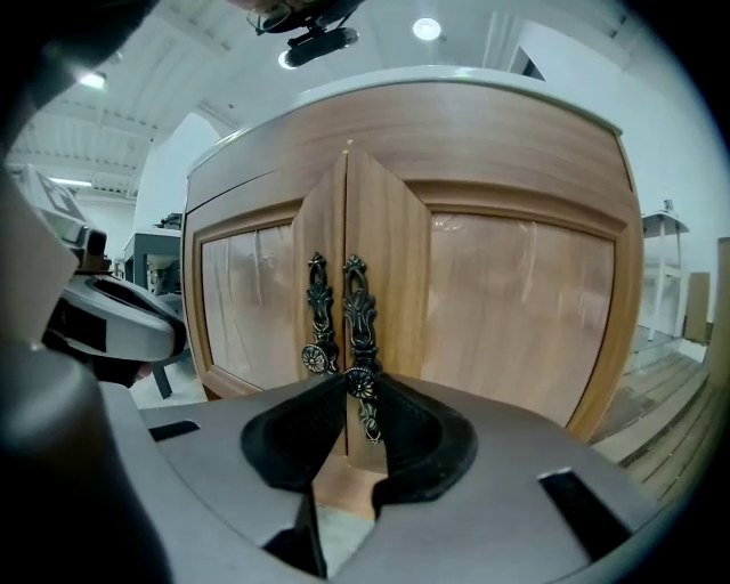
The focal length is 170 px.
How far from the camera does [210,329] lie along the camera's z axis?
191mm

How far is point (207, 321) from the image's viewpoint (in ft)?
0.631

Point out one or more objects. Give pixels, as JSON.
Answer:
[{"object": "twin handle", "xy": [317, 307]}]

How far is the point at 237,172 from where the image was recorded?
0.463ft
